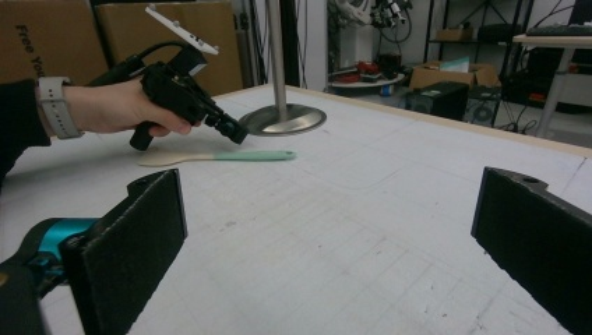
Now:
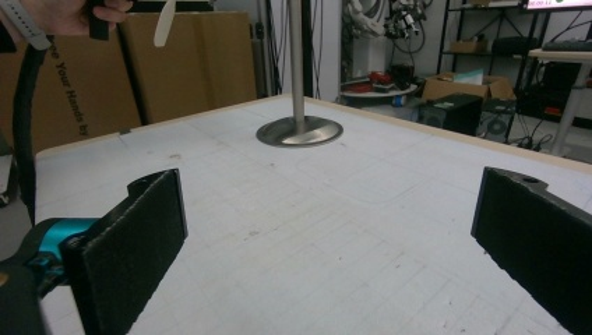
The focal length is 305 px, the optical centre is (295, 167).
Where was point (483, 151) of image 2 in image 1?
[469, 135]
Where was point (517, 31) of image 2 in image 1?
[501, 18]
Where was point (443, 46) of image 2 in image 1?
[429, 35]
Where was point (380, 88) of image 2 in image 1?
[368, 78]
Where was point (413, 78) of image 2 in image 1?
[401, 68]
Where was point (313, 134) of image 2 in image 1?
[296, 122]
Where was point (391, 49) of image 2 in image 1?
[378, 38]
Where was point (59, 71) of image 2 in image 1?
[34, 66]
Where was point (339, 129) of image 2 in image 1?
[323, 116]
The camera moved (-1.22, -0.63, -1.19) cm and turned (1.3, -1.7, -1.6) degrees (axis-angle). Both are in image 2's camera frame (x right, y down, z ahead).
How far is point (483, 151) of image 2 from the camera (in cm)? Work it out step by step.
Same point in image 1: (469, 135)
Lens distortion: small
Corrected for the turn = (469, 135) rotated by (-1.3, 1.7, 1.6) degrees = (482, 147)
Shift in y = 147 - 151 = -4 px, too small to triangulate
Depth ≈ 41.1 cm
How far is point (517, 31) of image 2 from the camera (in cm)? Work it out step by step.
Same point in image 1: (501, 18)
Lens distortion: small
Corrected for the turn = (501, 18) rotated by (-1.3, 1.7, 1.6) degrees = (516, 29)
Shift in y = 29 - 31 = -2 px, too small to triangulate
Depth ≈ 271.3 cm
